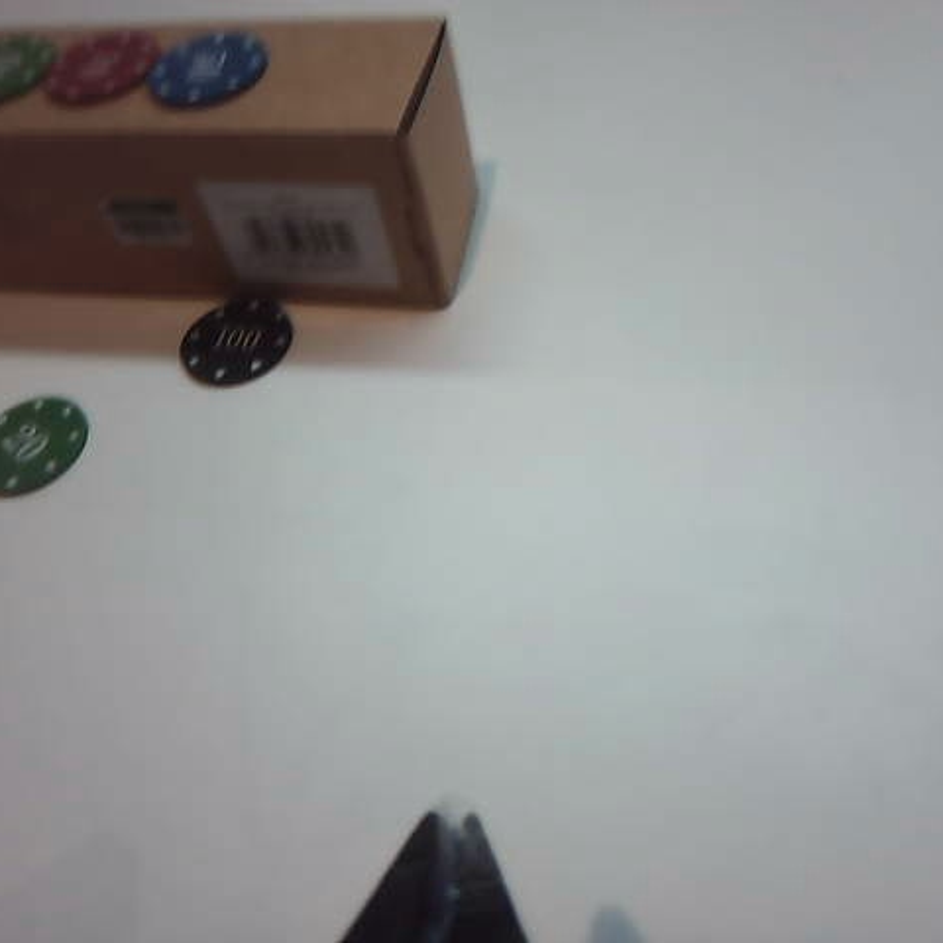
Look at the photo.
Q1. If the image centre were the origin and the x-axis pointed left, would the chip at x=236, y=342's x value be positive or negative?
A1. Positive.

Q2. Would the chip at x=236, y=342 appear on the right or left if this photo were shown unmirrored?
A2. Left.

